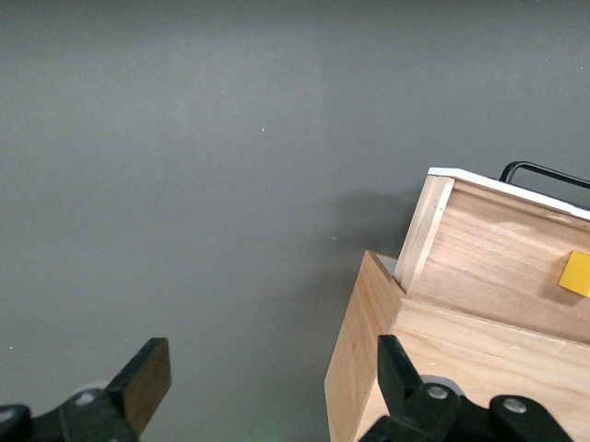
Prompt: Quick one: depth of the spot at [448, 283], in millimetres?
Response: 469 mm

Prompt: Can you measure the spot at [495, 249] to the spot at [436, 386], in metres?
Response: 0.410 m

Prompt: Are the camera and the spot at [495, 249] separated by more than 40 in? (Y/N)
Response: N

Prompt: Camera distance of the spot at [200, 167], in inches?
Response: 22.0 in

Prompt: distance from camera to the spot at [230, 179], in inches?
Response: 22.2 in

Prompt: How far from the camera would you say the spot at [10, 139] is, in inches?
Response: 21.6 in

